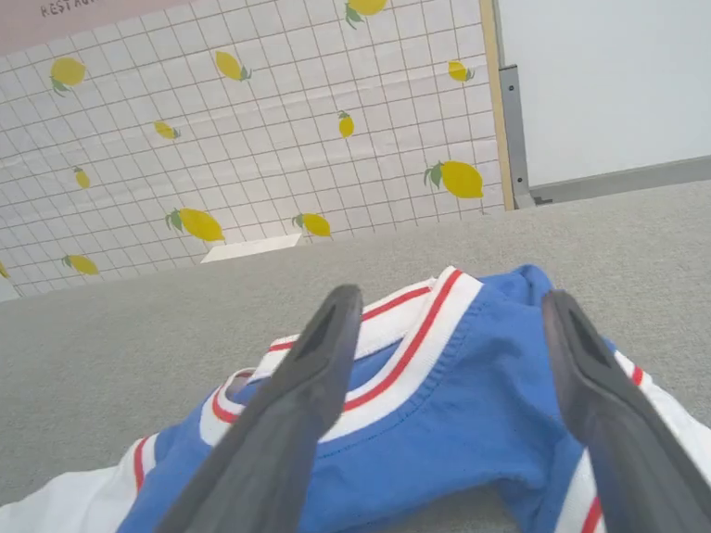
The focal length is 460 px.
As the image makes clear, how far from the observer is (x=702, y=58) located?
2.682ft

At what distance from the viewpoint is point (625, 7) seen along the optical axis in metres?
0.801

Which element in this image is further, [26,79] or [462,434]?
[26,79]

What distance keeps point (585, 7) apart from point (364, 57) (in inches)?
18.01

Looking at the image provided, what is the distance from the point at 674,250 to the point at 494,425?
214 mm

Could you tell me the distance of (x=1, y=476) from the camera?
30.3 centimetres

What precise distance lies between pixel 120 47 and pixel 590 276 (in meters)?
0.876

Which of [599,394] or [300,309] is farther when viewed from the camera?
[300,309]

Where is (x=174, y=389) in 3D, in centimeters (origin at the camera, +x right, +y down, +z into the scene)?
(-11.7, 8.1, 32.2)

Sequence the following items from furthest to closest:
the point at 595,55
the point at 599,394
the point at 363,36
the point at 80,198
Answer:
the point at 80,198, the point at 595,55, the point at 363,36, the point at 599,394

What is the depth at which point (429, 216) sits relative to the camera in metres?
0.903

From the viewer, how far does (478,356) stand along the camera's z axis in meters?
0.203

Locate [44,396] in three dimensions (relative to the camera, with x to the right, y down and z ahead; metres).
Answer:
(-0.221, 0.093, 0.364)

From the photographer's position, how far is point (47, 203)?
105.9 cm

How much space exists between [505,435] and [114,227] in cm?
106.0

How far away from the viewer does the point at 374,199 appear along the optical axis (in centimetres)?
91.9

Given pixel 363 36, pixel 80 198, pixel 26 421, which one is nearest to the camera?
pixel 26 421

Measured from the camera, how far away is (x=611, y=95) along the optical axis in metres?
0.891

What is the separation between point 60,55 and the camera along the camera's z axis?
0.871 metres

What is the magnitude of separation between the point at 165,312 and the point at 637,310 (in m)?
0.369

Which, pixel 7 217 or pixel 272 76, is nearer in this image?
pixel 272 76

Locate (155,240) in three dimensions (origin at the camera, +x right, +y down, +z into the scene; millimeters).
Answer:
(-428, -57, 1067)

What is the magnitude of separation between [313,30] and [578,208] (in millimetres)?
580
